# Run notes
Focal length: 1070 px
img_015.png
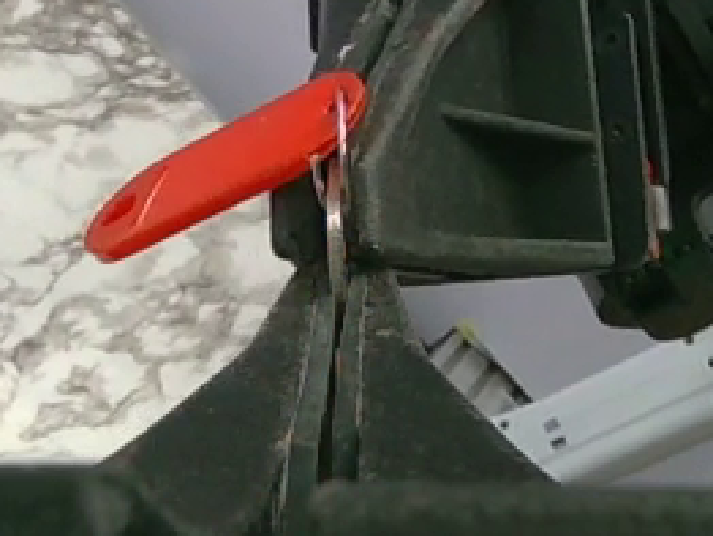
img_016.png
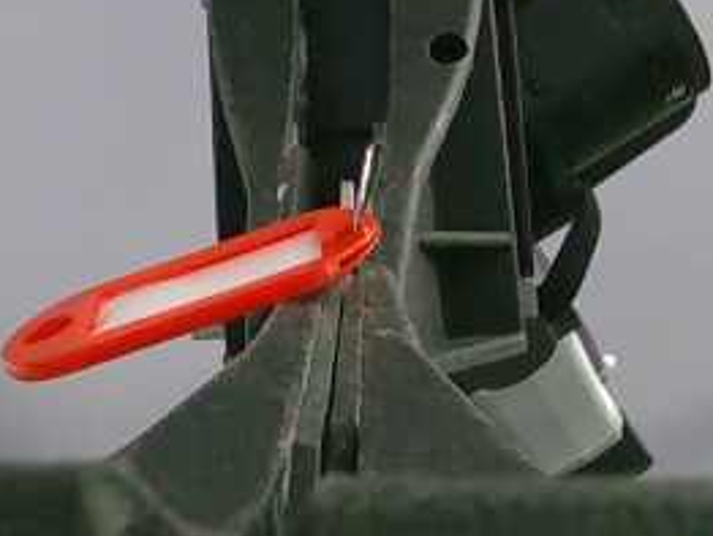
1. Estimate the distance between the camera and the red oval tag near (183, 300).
12.6 centimetres
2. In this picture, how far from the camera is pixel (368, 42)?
23.1 centimetres
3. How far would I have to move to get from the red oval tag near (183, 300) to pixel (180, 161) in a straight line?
73.9 centimetres
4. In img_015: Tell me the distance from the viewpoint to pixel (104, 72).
84.2 centimetres
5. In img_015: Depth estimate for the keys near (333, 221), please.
13.5 centimetres
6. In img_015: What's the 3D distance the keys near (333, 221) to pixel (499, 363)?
81.5 centimetres
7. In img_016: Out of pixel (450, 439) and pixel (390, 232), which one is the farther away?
Pixel (390, 232)
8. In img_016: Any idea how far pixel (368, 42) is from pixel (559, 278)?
16.6 centimetres
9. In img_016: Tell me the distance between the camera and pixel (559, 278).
37.2 centimetres
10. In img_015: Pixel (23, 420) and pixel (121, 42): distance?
36.6 centimetres
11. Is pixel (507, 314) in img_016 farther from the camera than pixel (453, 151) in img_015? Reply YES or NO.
YES
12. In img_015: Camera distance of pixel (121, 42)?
87.6 centimetres
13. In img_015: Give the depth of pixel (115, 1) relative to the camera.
90.5 centimetres
